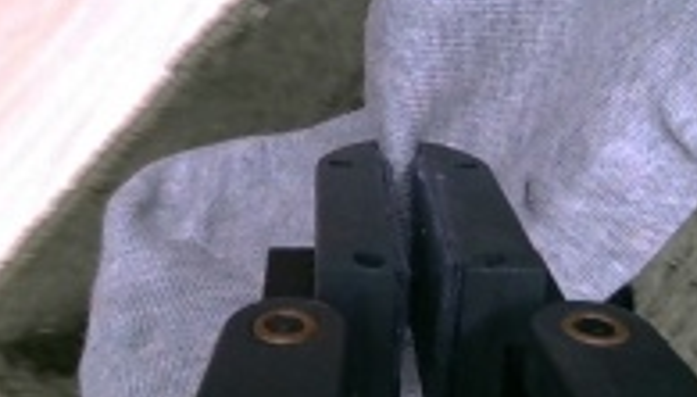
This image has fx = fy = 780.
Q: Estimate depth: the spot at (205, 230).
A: Approximately 15.5 centimetres.
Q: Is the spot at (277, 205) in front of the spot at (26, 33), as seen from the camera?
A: yes
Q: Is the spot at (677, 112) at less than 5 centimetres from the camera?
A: no
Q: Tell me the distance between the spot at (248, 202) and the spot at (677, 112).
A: Approximately 8.1 centimetres.
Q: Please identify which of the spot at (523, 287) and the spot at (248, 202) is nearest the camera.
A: The spot at (523, 287) is in front.
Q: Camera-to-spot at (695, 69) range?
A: Roughly 13.1 centimetres.
